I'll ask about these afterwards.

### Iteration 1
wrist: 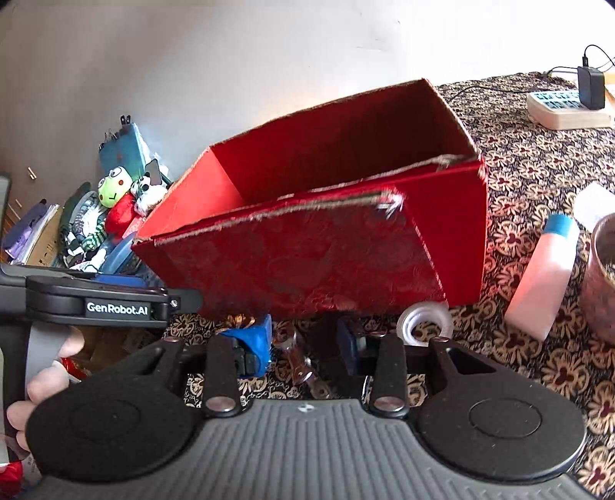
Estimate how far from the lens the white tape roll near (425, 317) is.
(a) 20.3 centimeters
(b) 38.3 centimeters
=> (a)

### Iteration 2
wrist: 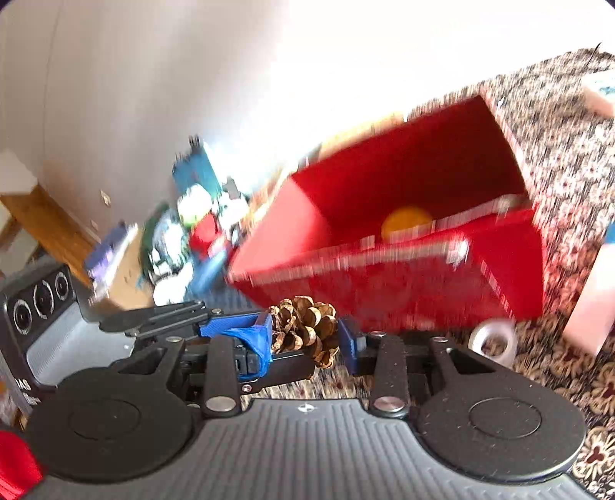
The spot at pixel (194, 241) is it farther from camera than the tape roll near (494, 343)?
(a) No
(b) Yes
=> (b)
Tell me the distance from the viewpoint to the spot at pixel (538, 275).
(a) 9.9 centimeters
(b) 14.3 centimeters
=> (b)
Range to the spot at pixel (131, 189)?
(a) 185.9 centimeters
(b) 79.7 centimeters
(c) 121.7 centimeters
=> (c)
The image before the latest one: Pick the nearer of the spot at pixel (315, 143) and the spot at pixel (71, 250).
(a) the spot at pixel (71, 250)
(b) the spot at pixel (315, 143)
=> (b)
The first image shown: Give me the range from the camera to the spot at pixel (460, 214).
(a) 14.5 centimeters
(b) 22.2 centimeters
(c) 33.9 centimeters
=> (a)

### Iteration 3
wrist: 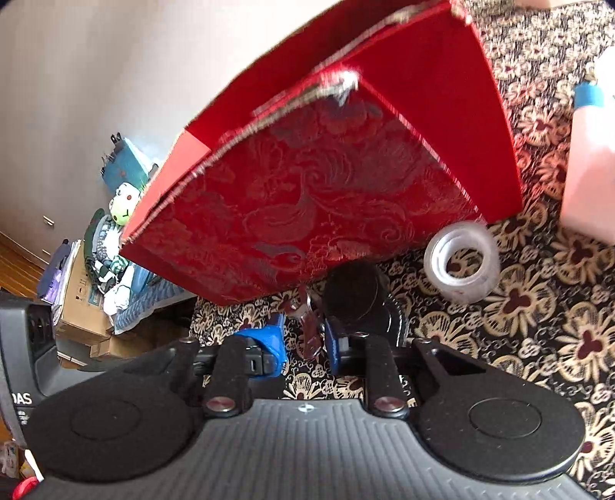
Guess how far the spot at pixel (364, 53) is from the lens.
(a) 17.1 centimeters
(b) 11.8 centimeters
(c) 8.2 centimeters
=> (c)
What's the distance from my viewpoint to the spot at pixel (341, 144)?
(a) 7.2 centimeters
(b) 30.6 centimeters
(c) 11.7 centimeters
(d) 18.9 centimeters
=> (c)
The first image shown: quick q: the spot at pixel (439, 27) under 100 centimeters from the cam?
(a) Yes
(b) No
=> (a)

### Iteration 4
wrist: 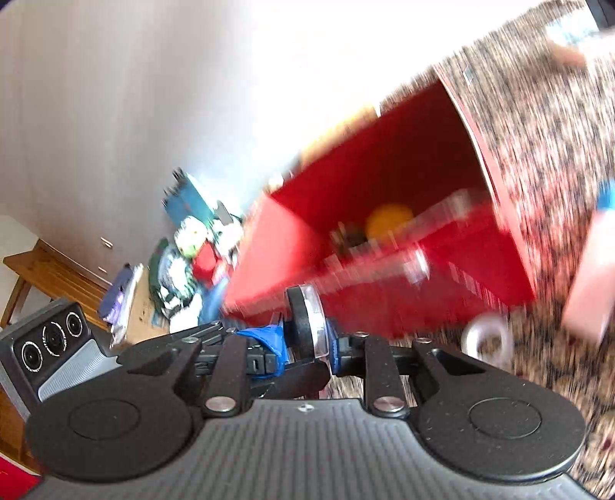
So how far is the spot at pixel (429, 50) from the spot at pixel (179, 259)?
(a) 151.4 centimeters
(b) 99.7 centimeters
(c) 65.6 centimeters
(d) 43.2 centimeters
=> (b)
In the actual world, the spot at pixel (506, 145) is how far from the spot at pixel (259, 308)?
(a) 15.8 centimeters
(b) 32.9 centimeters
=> (b)
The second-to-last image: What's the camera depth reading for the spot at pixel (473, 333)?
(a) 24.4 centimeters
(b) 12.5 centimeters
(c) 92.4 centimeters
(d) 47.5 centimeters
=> (b)
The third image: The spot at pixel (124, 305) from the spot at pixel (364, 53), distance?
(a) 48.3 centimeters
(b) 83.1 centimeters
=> (b)
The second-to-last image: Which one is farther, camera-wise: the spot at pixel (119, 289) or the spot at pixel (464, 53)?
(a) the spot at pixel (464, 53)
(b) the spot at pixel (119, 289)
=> (b)
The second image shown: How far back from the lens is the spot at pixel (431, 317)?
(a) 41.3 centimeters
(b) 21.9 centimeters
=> (b)
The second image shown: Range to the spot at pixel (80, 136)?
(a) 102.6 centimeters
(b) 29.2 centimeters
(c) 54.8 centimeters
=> (a)
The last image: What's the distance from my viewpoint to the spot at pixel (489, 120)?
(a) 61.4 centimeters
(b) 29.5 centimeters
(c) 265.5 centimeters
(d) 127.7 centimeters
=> (b)
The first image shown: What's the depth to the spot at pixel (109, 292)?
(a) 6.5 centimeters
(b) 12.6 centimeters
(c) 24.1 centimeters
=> (b)
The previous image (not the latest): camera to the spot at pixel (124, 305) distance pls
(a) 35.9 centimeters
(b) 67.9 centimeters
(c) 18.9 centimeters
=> (b)
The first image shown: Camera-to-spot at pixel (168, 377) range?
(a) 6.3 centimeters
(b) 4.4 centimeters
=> (a)
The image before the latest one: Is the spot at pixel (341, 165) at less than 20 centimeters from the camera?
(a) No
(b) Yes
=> (b)
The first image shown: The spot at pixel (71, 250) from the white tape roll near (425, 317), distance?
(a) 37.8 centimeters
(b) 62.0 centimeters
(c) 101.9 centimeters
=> (c)
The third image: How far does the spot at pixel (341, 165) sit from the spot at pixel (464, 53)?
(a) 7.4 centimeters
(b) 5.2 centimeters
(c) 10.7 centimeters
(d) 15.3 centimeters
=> (a)
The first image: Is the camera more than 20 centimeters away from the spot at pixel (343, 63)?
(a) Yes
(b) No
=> (a)
